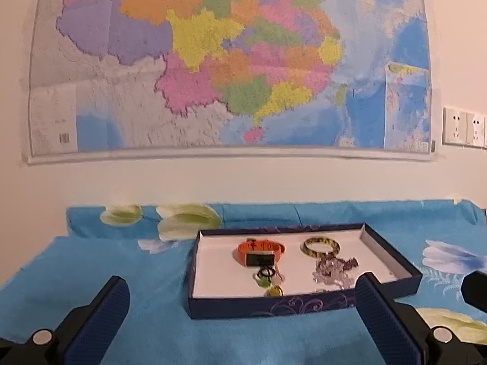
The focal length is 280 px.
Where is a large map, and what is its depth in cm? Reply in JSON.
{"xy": [219, 23], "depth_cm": 44.6}
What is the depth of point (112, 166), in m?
0.51
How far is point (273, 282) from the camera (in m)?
0.36
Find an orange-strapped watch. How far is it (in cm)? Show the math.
Position in the image: (255, 252)
Edges: (236, 252), (282, 253)
Apparent size = sqrt((282 - 236)^2 + (253 - 252)^2) = 46 px
Actual size ≈ 6.6 cm
Depth = focal length * actual size / apparent size = 280 * 6.6 / 46 = 40.2 cm
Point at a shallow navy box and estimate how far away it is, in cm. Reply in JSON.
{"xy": [407, 278], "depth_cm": 29.8}
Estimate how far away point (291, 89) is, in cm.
48.8
